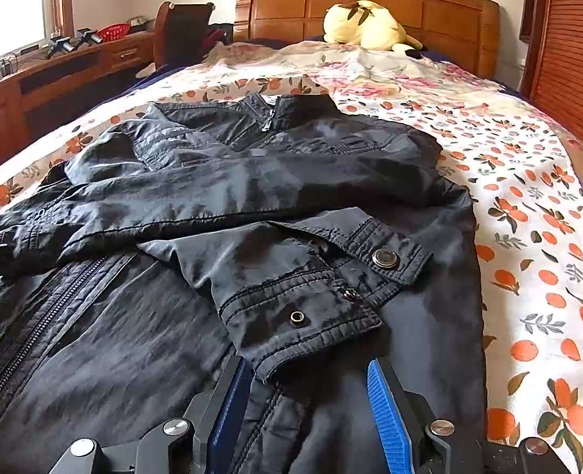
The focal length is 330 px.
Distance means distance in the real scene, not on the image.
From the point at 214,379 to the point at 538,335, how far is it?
20.6 cm

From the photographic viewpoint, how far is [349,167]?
0.848 ft

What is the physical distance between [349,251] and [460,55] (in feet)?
5.643

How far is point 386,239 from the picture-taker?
0.685 ft

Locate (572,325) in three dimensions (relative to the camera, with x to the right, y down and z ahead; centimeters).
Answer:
(20.7, 5.7, 16.7)

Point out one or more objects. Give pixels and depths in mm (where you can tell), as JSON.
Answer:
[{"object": "bed", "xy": [549, 240], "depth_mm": 256}, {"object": "desk", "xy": [63, 71]}]

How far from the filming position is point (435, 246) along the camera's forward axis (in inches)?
8.12

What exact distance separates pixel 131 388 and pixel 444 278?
0.187m

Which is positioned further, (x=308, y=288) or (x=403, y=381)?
(x=308, y=288)

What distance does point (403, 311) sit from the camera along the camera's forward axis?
0.174 meters

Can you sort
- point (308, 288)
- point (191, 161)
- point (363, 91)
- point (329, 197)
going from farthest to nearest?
1. point (363, 91)
2. point (191, 161)
3. point (329, 197)
4. point (308, 288)

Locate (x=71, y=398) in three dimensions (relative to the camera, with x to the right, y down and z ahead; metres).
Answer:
(-0.110, 0.073, 0.118)

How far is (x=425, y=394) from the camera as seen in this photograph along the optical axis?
128 millimetres

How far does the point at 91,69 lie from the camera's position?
121.5cm

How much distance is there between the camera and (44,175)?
1.389ft

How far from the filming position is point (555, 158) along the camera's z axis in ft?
1.302

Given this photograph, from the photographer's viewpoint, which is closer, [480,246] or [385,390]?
[385,390]

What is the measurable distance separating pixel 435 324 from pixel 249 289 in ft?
0.336
